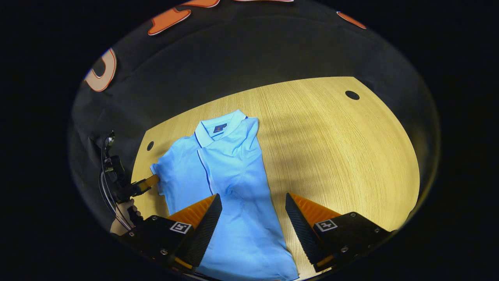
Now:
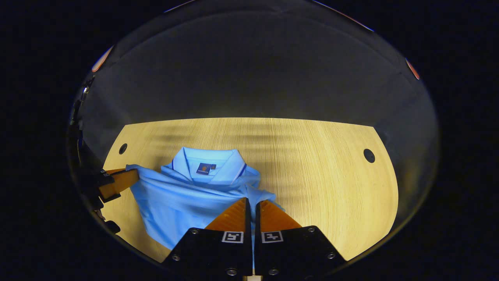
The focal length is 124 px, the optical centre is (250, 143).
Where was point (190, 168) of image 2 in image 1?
[208, 132]
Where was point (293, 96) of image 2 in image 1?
[267, 65]
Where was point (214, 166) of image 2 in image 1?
[225, 124]
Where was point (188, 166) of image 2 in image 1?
[207, 131]
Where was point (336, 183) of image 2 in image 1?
[324, 116]
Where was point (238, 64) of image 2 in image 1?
[220, 55]
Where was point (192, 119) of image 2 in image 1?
[201, 104]
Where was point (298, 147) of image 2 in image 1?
[284, 99]
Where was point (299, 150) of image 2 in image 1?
[286, 100]
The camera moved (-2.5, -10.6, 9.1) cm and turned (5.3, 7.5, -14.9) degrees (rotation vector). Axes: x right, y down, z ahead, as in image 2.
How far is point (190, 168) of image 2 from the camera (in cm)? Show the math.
In image 1: (208, 132)
Lens distortion: too large to triangulate
Depth ≈ 25.1 cm
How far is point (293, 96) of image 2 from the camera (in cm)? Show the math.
In image 1: (267, 65)
Lens distortion: too large to triangulate
Depth ≈ 27.3 cm
